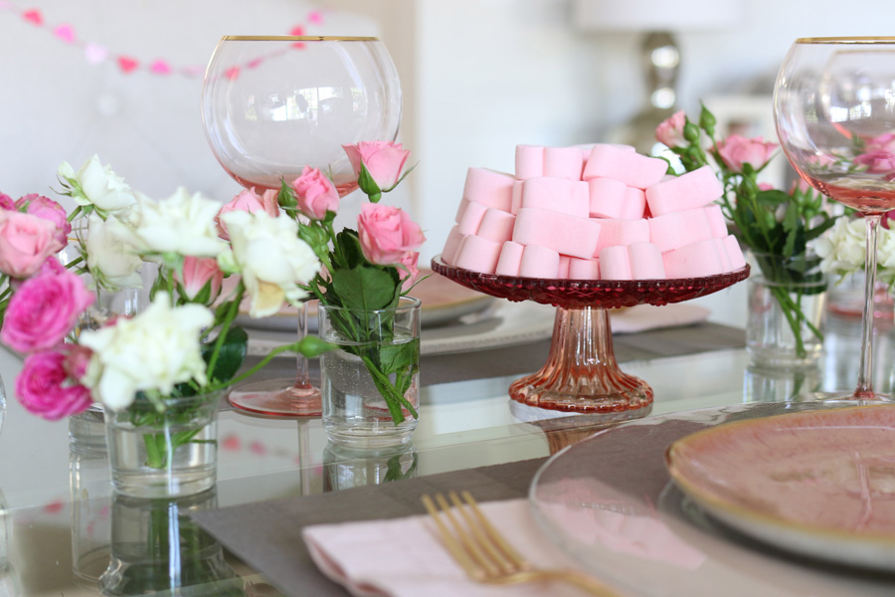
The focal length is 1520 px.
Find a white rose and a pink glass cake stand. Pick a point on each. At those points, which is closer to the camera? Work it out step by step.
White rose: pixel (146, 352), depth ~ 62.8 cm
Pink glass cake stand: pixel (587, 336), depth ~ 84.6 cm
Depths: 62.8 < 84.6
Closer to the camera: white rose
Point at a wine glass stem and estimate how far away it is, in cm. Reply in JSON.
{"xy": [868, 311], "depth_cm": 82.1}
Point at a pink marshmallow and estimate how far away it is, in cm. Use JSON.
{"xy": [557, 232], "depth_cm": 79.2}
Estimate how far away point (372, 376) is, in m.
0.758
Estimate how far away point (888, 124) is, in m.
0.776
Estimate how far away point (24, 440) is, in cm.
77.7
